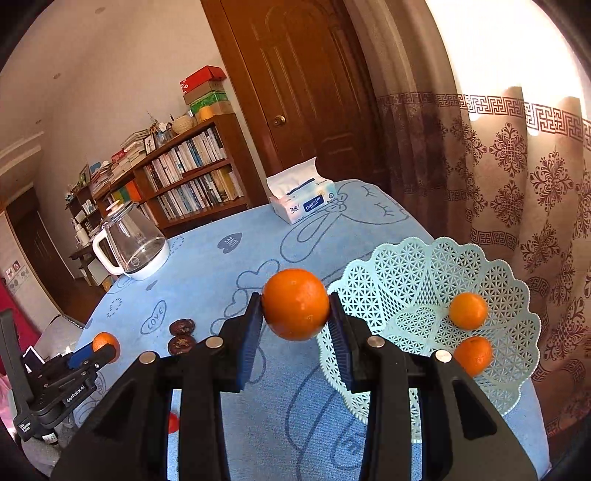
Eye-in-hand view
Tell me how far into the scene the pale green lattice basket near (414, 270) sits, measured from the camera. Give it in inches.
Close to 9.5 in.
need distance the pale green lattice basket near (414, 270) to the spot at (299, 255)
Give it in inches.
Somewhere around 7.6 in.
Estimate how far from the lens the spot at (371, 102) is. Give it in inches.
It's roughly 42.3 in from the lens.
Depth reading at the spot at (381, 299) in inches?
It's 9.3 in away.
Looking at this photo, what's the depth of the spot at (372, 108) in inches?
Approximately 43.0 in.
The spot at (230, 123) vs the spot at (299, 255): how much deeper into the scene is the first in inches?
Approximately 31.7 in.
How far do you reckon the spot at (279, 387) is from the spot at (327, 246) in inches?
It's about 9.3 in.
